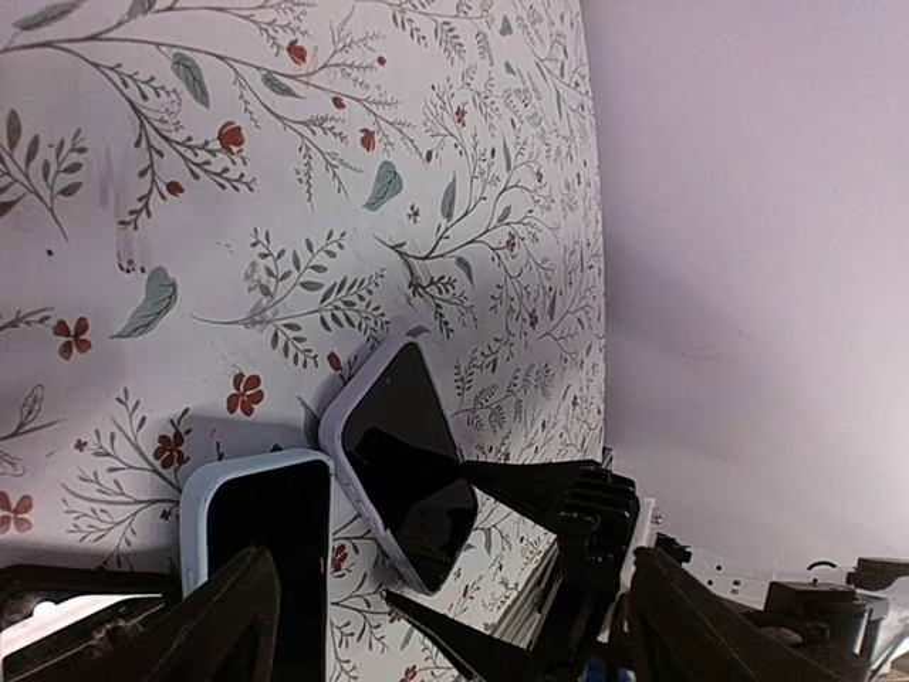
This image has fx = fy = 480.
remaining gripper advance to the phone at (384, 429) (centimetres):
11.5
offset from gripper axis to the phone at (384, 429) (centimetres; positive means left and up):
[+3.1, -4.6]
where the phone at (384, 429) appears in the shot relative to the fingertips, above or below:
above
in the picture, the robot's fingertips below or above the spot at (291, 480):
below
